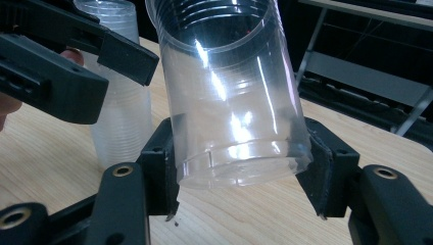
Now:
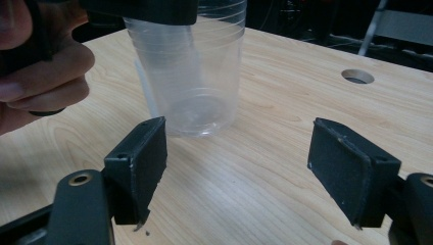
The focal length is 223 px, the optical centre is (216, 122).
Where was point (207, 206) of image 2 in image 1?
out of view
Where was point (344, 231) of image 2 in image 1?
out of view
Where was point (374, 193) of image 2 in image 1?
on the gripper
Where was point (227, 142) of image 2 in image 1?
hidden
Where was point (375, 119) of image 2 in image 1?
hidden
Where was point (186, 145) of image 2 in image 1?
hidden
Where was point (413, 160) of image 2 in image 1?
hidden
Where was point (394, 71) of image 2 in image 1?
[318, 111]
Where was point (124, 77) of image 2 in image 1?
hidden
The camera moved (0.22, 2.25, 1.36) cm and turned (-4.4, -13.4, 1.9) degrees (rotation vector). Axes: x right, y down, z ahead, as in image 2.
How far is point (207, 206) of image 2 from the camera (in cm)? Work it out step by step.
Same point in image 1: out of view, so can't triangulate
Estimated depth ≈ 21.0 cm
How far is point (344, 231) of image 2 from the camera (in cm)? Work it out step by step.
Same point in image 1: out of view, so can't triangulate
Estimated depth ≈ 18.8 cm
